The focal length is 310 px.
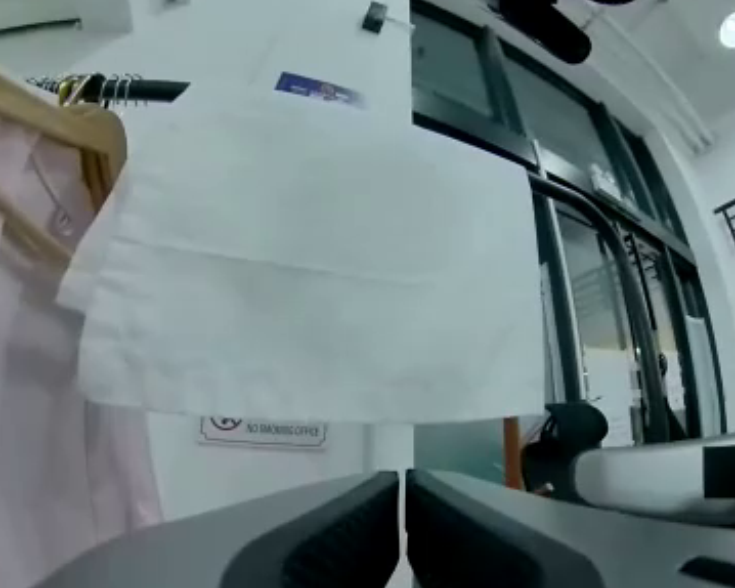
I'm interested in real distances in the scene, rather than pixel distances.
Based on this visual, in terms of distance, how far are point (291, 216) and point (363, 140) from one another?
0.13m

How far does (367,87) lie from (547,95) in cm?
292.8

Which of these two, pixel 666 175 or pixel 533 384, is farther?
pixel 666 175

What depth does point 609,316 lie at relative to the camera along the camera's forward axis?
1.54 metres

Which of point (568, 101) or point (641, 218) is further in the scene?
point (568, 101)

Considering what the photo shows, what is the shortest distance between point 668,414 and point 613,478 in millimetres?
416

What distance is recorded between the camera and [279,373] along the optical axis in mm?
209

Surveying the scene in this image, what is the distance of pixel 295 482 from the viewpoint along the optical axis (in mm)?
548

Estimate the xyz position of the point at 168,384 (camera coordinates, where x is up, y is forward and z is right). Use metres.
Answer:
(-0.057, 0.185, -0.133)

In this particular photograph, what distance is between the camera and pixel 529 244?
0.33 metres

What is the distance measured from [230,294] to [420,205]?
0.19 m

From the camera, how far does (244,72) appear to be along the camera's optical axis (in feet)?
2.74

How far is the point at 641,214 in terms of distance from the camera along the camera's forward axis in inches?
78.49

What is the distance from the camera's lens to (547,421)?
0.92 metres

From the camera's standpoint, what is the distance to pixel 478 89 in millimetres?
2190

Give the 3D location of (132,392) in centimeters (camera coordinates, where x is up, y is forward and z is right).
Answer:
(-6.1, 17.5, -15.7)

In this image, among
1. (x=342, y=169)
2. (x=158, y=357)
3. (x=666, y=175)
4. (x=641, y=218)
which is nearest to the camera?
(x=158, y=357)

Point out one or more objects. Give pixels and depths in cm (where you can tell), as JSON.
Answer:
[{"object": "cloth", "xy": [299, 253], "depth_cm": 24.5}, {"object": "black rail", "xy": [125, 91]}]
